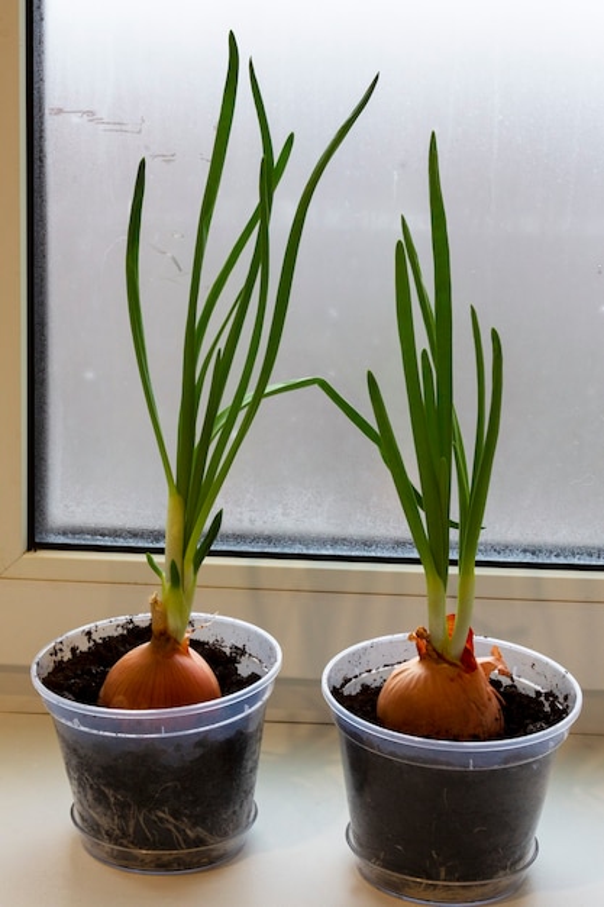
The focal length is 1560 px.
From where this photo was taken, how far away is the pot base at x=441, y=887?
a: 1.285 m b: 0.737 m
b
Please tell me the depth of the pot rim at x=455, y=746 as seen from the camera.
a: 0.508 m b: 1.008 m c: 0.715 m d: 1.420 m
c
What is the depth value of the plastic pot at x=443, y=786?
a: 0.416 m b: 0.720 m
b
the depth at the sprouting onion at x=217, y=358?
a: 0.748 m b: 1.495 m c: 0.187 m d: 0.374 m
a
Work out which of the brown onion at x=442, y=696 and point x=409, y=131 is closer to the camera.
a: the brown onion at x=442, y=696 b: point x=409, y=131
a
